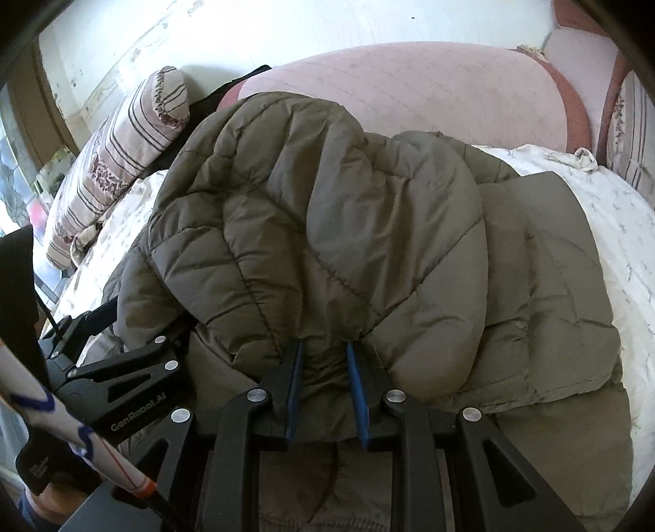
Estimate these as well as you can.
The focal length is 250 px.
In this photo, of point (438, 203) and point (167, 225), the more distant one is point (167, 225).
Of point (304, 200) and point (454, 302), the more distant from the viewpoint is point (304, 200).
Point (358, 261) is at a depth of 11.8cm.
Between point (525, 335) and point (343, 140), the nearer to the camera turns out to be point (525, 335).
